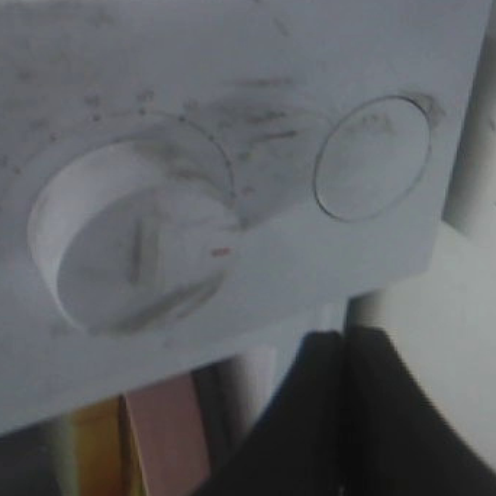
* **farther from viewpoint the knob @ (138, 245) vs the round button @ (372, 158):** round button
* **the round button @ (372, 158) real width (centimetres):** 3.5
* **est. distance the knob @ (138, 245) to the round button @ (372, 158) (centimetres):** 6.6
